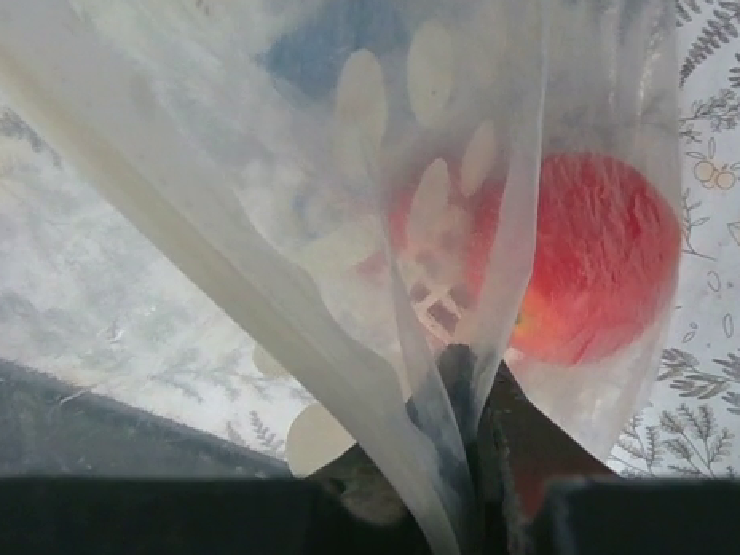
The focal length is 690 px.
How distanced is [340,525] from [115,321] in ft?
1.358

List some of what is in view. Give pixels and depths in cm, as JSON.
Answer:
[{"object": "zip-top bag", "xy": [270, 120], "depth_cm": 33.5}]

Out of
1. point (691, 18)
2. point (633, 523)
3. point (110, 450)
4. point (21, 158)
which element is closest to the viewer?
point (633, 523)

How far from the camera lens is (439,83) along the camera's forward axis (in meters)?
0.306

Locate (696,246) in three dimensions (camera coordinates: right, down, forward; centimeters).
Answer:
(15.2, -1.5, 30.4)

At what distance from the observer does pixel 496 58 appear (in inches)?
11.77

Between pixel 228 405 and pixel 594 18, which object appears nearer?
pixel 594 18

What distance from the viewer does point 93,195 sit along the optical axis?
15.50 inches

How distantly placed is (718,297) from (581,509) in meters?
0.319

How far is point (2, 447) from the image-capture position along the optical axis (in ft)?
1.617

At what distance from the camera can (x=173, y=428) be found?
44.7 cm

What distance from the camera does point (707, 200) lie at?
29.5 cm

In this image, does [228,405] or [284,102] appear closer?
[284,102]

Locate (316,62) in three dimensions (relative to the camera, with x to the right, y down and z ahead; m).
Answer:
(-0.024, -0.099, 0.323)

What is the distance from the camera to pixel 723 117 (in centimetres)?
27.9

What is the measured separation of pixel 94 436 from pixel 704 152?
1.312 ft

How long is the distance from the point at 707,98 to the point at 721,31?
0.028 m

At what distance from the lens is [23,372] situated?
464 mm
